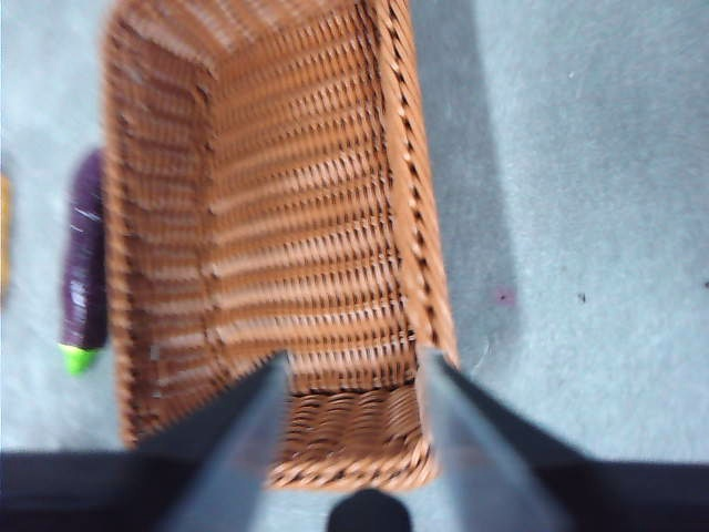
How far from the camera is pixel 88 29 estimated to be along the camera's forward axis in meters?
0.402

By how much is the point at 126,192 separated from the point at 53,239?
0.178 m

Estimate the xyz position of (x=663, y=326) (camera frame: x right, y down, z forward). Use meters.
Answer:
(0.140, 0.029, 0.235)

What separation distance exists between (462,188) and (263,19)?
0.157 metres

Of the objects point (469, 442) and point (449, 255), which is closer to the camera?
point (469, 442)

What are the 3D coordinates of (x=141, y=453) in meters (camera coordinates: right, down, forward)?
(-0.028, 0.024, 0.062)

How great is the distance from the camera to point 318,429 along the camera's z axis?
0.087 metres

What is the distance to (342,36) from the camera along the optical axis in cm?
29.3

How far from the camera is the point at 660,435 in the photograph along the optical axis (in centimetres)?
23.2

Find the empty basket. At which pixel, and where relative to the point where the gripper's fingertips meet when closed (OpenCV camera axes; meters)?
(412, 233), offset (0.021, -0.039, 0.075)

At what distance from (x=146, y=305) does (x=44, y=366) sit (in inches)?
7.59

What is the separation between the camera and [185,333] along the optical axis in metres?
0.289

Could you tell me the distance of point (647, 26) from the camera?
245 mm

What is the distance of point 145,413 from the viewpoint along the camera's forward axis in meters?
0.255

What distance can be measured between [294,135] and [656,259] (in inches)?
8.05

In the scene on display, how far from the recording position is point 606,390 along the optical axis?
0.242 metres

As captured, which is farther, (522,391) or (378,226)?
(378,226)

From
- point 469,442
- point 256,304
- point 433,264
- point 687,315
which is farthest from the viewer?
point 256,304
